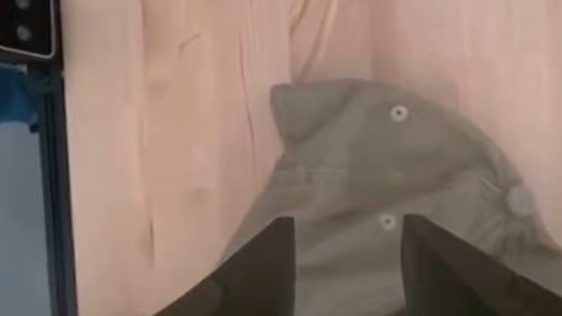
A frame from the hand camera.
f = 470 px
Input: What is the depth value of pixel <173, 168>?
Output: 29.6 centimeters
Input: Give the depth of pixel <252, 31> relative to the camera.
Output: 28.0 centimeters
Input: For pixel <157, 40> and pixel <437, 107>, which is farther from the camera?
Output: pixel <157, 40>
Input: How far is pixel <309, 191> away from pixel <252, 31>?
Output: 10.8 centimeters
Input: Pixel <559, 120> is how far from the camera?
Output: 24.3 centimeters
